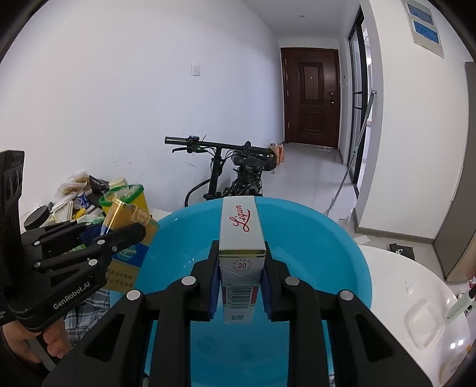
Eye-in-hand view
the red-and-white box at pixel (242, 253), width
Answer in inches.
0.9 inches
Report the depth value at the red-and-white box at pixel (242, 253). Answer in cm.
8.5 centimeters
